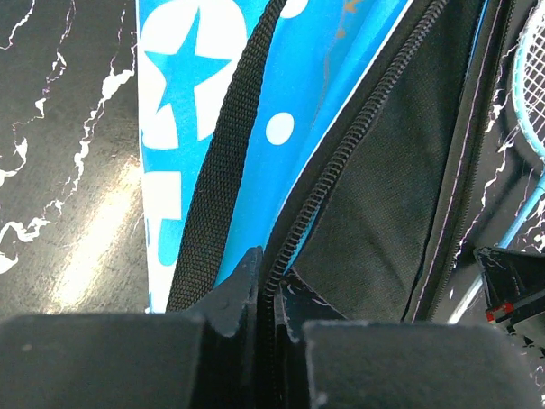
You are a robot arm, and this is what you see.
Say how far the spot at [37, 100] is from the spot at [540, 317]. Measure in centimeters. 37.9 cm
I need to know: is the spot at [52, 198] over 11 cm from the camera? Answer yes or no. yes
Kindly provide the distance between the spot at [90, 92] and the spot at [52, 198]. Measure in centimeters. 8.3 cm
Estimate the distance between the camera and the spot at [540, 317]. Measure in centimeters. 23.4 cm
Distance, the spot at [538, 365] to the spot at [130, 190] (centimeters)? 44.2 cm
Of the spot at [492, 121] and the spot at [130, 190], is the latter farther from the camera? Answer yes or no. no
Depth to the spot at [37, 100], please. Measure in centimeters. 24.7 cm
